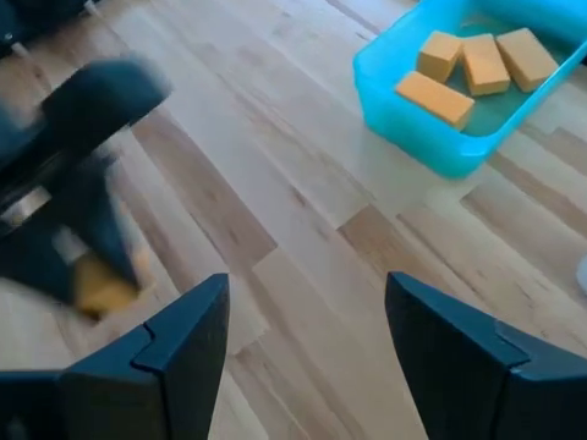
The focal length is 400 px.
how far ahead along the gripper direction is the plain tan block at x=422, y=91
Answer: It's 0.257 meters.
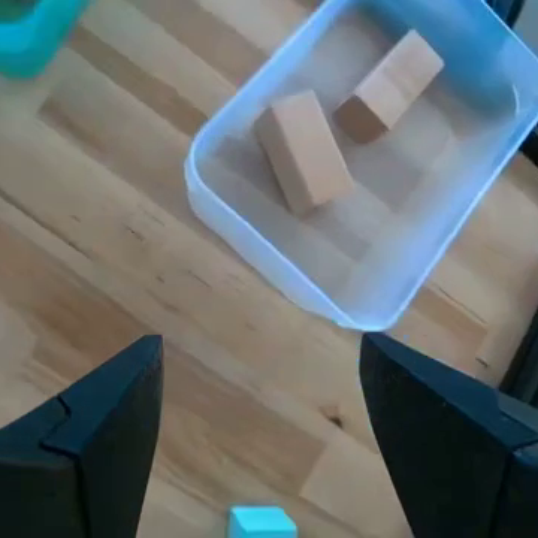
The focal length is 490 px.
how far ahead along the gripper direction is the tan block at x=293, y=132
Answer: It's 0.178 meters.
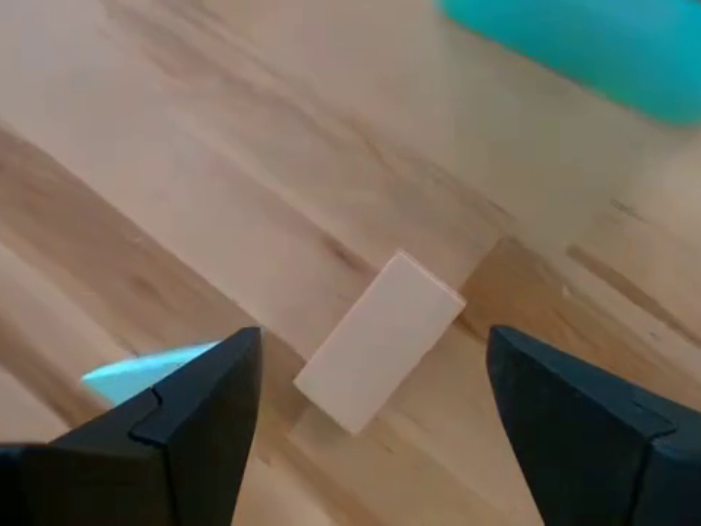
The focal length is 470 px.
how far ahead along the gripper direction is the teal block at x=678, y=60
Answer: It's 0.041 meters.
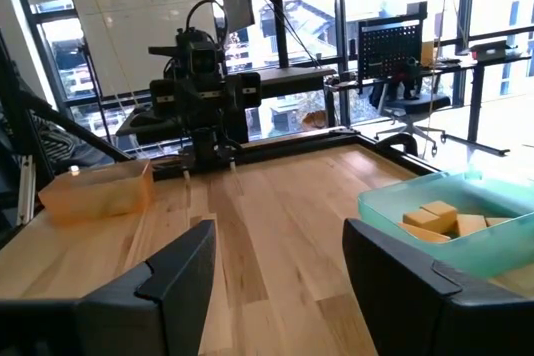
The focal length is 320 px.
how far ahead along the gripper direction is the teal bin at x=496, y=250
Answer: It's 0.166 meters.
